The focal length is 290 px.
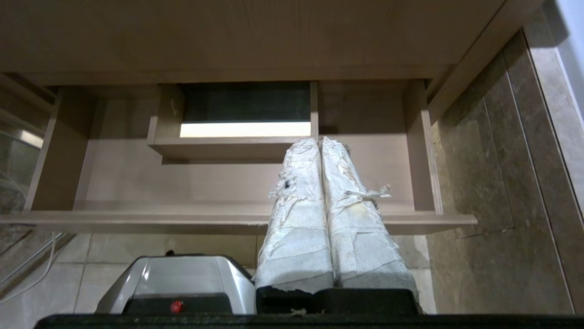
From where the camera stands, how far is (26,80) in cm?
64.4

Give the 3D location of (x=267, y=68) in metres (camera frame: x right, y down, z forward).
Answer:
(-0.057, -0.202, 0.601)

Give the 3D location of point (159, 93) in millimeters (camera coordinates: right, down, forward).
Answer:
(-328, -178, 706)

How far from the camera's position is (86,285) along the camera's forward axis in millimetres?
889

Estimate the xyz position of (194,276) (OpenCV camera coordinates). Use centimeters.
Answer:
(-23.6, 25.5, 68.5)

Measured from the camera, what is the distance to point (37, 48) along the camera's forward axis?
53.7cm

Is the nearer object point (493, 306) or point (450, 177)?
point (493, 306)

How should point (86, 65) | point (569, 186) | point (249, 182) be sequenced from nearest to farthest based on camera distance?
1. point (569, 186)
2. point (86, 65)
3. point (249, 182)

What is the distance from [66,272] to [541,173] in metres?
1.232

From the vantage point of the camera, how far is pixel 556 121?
1.517 feet

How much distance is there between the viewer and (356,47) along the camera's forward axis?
1.773 ft

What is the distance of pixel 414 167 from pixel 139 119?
73.2 centimetres

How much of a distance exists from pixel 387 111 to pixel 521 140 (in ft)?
1.078

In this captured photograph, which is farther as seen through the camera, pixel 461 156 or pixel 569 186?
pixel 461 156

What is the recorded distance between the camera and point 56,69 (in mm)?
591

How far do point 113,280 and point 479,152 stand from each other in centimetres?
106.4

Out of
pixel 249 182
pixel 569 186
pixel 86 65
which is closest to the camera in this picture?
pixel 569 186

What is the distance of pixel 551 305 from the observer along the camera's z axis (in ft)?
1.537

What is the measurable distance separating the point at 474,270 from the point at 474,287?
40mm

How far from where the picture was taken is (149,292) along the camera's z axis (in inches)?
26.74

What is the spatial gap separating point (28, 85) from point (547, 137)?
1.037 m

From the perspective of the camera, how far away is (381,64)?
0.592 meters
